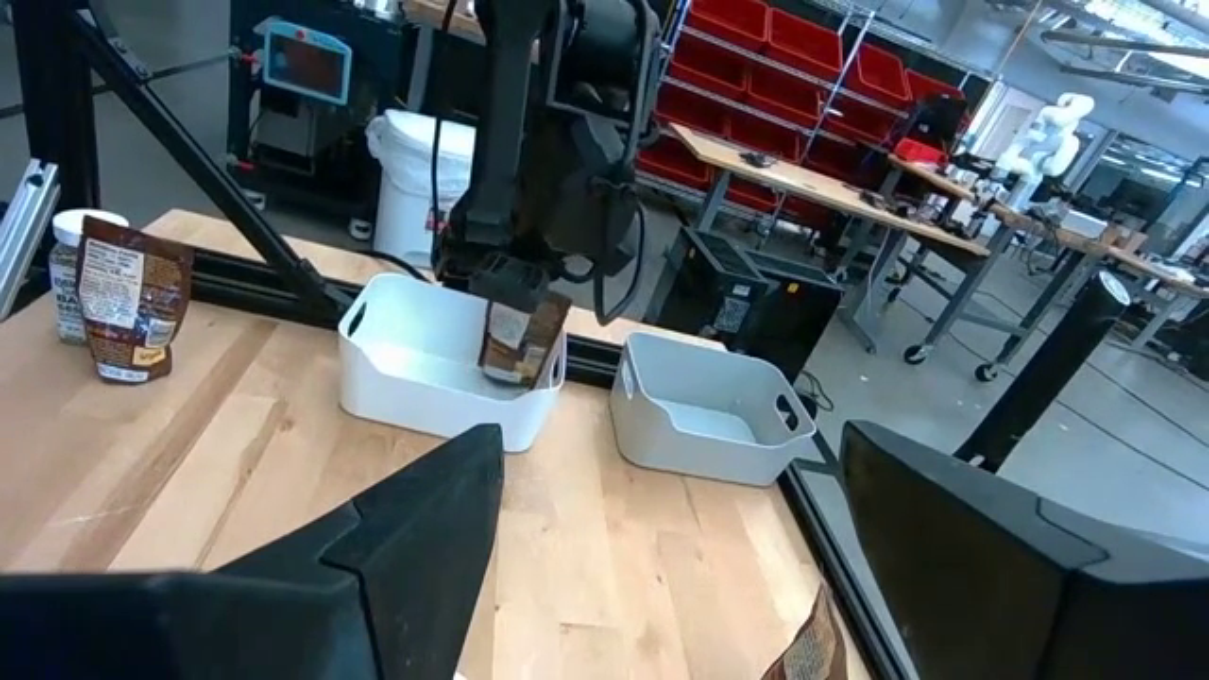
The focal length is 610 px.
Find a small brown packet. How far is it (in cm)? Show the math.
Location: (133, 267)
Opposite edges: (127, 381), (137, 230)
Apparent span = sqrt((137 - 127)**2 + (381 - 230)**2) = 151 px
Actual span ~ 12.0 cm
Depth = focal length * actual span / apparent span = 610 * 12.0 / 151 = 48.5 cm
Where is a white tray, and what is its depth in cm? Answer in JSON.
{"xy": [418, 386], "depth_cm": 49.7}
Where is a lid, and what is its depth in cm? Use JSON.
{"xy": [68, 220], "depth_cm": 46.3}
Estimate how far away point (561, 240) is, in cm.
42.8
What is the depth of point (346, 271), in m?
0.738
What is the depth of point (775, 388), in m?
0.704
